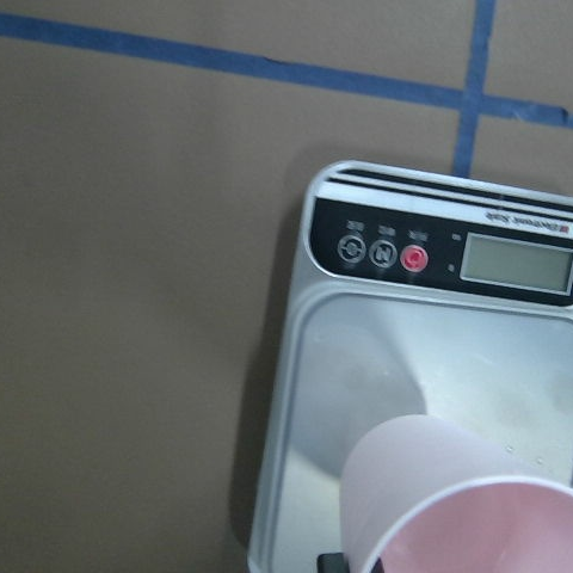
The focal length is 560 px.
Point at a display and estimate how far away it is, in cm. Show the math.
Position in the image: (494, 259)
Edge pixels: (464, 255), (572, 272)
Apparent size = √((572 - 464)² + (272 - 255)²) = 109 px
Actual size ≈ 5.3 cm
Depth = focal length · actual size / apparent size = 560 · 5.3 / 109 = 27.2 cm
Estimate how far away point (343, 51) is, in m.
0.260
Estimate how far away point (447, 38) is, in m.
0.265
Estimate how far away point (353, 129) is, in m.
0.264
